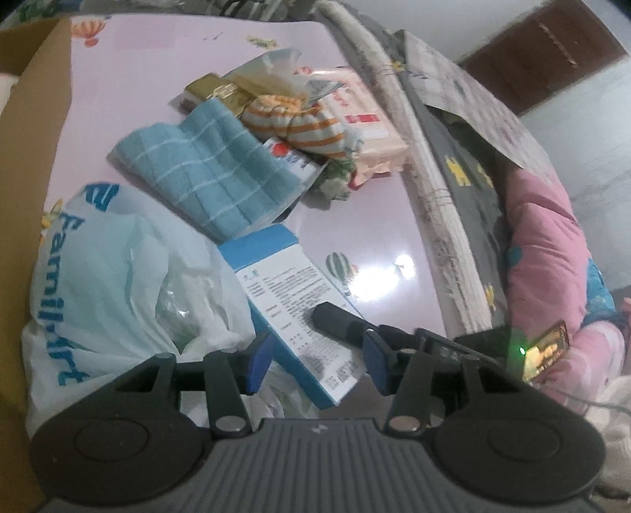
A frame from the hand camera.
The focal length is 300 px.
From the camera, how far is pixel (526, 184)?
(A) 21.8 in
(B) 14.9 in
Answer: (A) 21.8 in
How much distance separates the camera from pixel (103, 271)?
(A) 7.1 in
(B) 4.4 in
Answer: (B) 4.4 in
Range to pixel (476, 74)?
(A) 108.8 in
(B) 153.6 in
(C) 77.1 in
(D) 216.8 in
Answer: (C) 77.1 in
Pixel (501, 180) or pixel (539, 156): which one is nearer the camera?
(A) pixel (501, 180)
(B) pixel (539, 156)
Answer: (A) pixel (501, 180)
